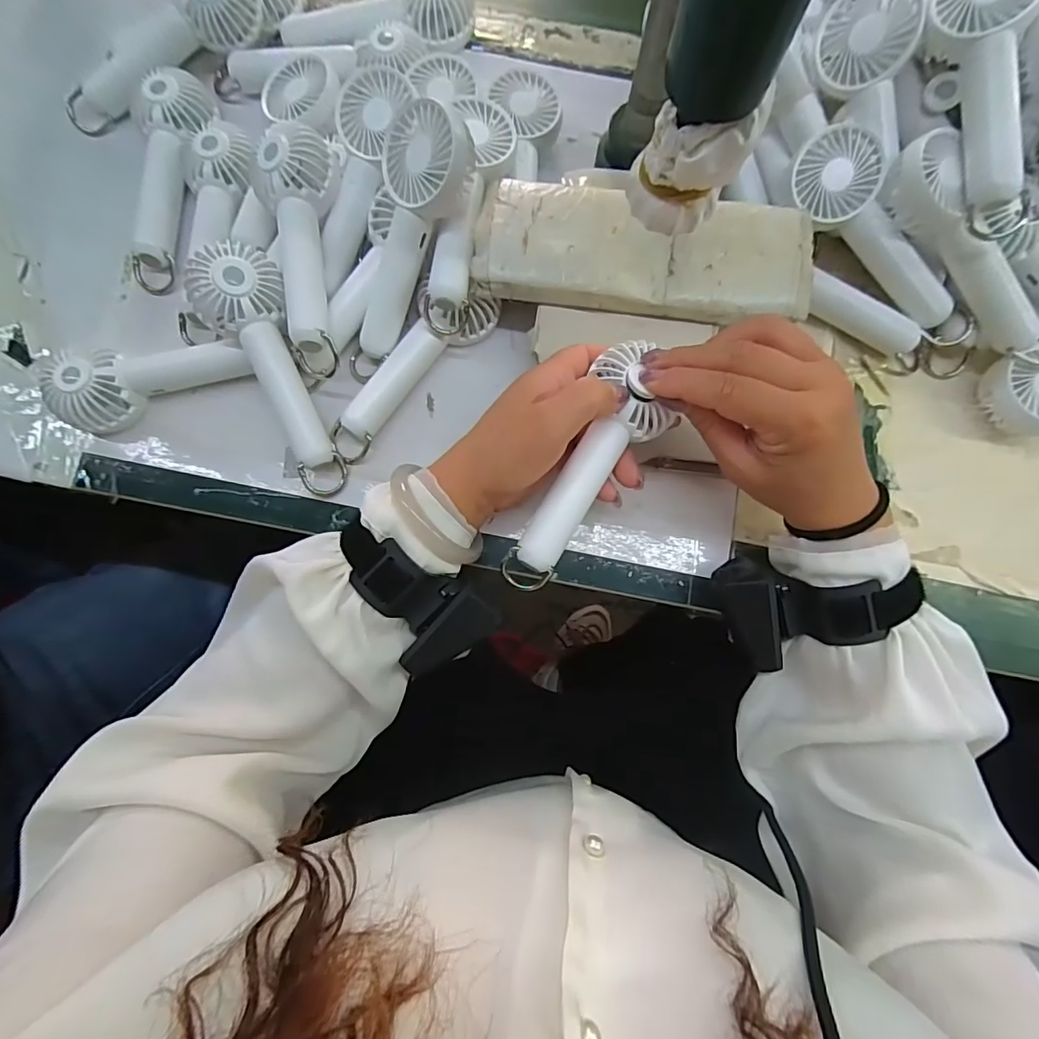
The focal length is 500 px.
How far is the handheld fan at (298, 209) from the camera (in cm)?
32.6
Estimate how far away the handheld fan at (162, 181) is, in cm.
36.3
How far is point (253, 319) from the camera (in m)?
0.314
